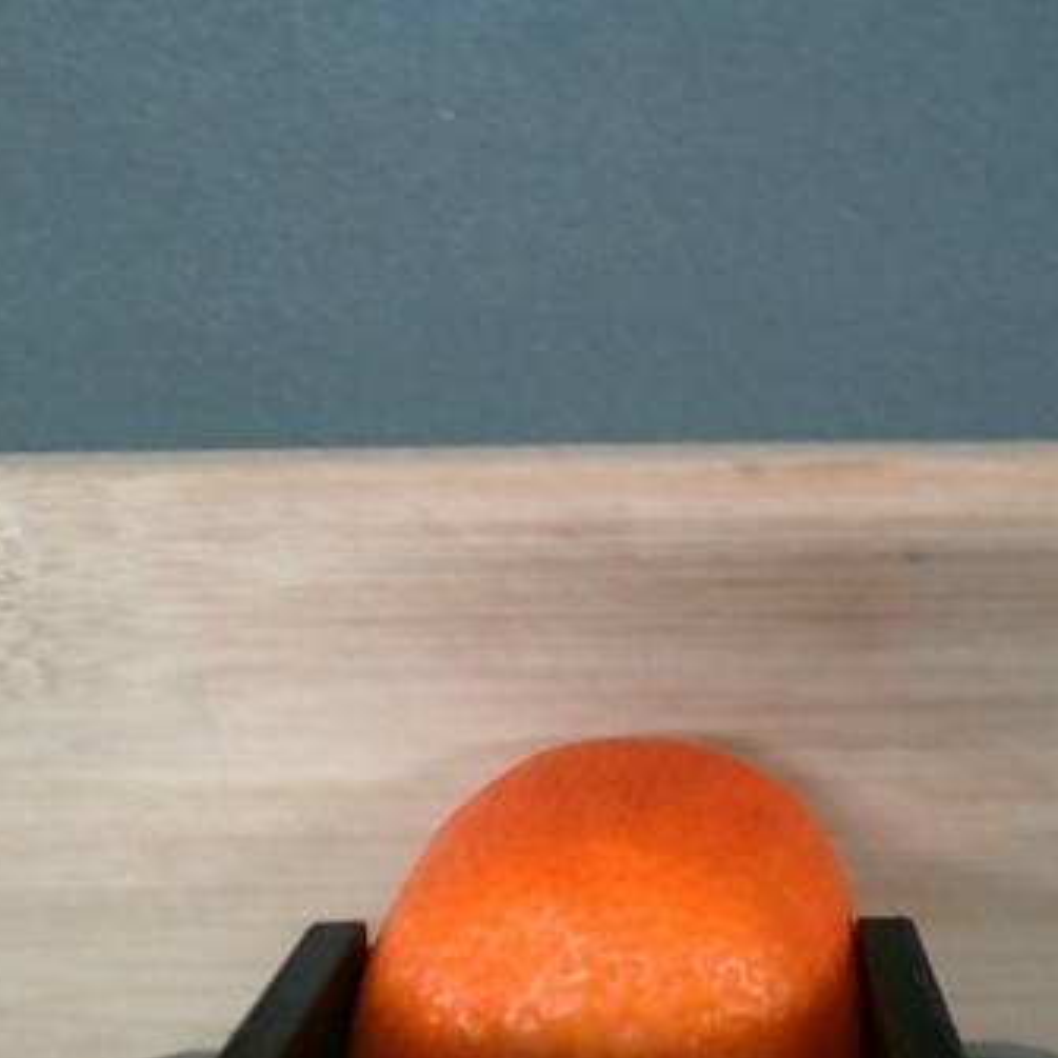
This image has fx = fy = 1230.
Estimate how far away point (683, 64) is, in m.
0.177
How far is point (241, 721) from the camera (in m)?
0.187
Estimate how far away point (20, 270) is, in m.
0.183
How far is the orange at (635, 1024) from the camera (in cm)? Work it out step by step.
Real size ≈ 5.7 cm
Endpoints: (355, 1024), (857, 1024)
Size in pixels = 857 − 355 = 502 px
Distance from the camera = focal length × real size ÷ size in pixels = 1230 × 5.7 ÷ 502 = 14.0 cm
